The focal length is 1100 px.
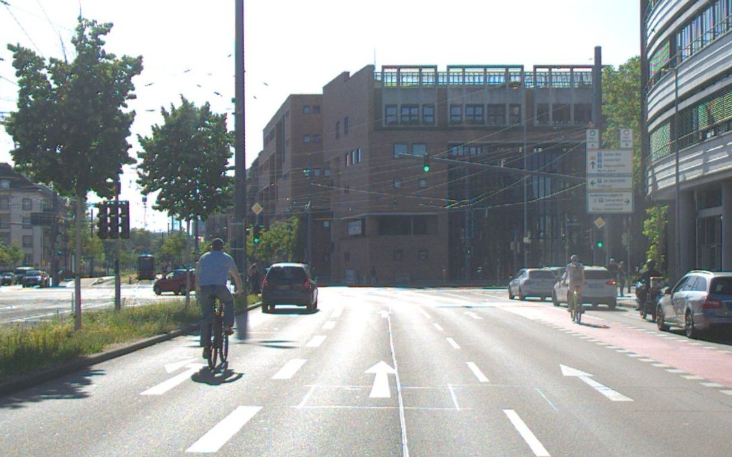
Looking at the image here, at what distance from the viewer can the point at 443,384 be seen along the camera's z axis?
1438 centimetres

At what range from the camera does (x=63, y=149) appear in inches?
824

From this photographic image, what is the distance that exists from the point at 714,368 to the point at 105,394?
30.9 ft

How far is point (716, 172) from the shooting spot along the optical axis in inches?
1510

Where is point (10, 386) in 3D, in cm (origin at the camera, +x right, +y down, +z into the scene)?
(-410, 175, 1299)

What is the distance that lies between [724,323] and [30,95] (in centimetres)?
1493

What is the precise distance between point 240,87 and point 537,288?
1658cm

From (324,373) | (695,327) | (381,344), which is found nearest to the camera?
(324,373)

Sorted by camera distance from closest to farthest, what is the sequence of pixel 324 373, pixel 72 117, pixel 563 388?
pixel 563 388, pixel 324 373, pixel 72 117

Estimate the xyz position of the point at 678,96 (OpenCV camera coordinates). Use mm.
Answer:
(12288, -4972, 42471)

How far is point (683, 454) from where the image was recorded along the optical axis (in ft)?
29.4

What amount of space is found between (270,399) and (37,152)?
9.27 metres

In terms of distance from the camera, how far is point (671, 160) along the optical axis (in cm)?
5150

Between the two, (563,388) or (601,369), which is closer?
(563,388)

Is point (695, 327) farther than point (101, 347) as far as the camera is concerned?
Yes

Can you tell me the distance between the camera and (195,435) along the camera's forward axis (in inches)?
387

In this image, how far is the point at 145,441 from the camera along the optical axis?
9.76 metres

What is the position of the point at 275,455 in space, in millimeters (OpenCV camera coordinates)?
(-748, 1795, 9093)

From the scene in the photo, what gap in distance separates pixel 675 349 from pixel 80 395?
12196 mm

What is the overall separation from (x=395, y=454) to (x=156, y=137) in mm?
24915

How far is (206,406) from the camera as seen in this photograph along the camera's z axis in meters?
12.1

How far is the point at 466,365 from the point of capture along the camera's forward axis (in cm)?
1706

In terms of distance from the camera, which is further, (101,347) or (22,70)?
(22,70)
